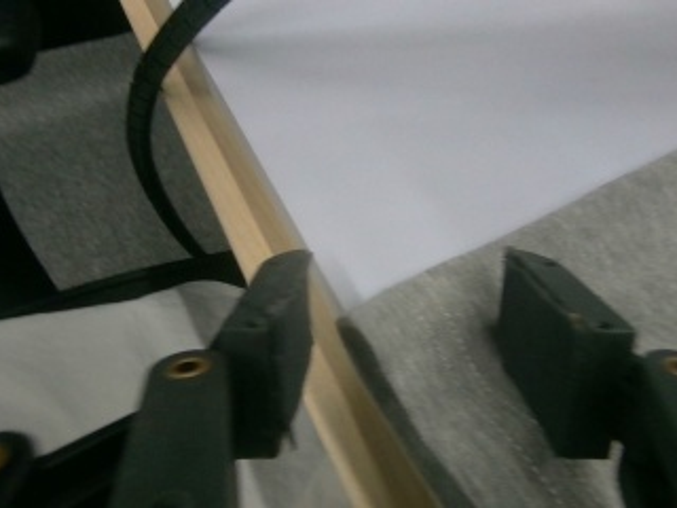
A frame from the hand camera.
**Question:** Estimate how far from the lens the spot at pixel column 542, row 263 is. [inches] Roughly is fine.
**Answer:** 4 inches

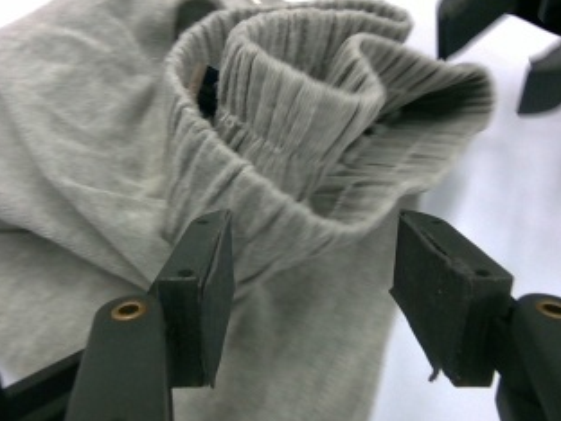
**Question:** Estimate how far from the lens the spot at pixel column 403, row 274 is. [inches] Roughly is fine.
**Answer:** 4 inches

